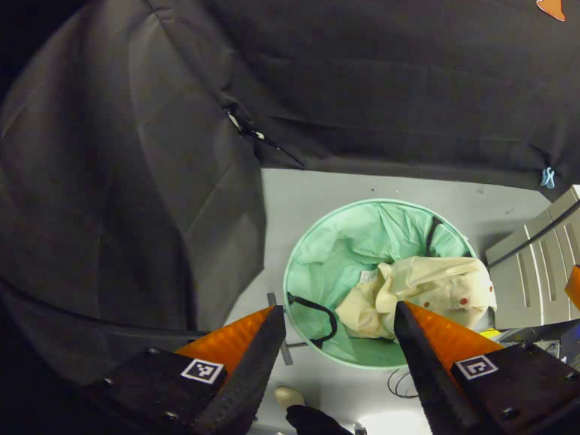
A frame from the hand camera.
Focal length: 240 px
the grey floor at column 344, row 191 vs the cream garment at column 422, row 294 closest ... the cream garment
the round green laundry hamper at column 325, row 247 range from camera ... 49.6 centimetres
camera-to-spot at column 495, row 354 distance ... 5.8 centimetres
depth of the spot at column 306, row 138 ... 86.4 centimetres
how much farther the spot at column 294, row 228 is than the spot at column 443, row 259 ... 52.6 centimetres
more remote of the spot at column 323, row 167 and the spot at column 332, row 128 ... the spot at column 323, row 167
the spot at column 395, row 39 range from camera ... 43.4 centimetres
